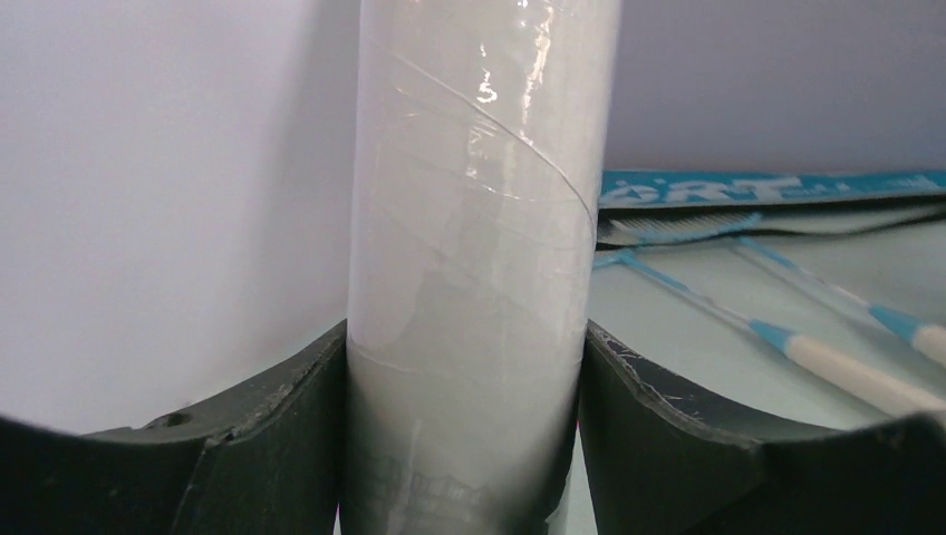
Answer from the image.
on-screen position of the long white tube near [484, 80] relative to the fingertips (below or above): above
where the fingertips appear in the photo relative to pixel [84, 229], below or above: below
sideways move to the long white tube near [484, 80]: right 0.4 cm
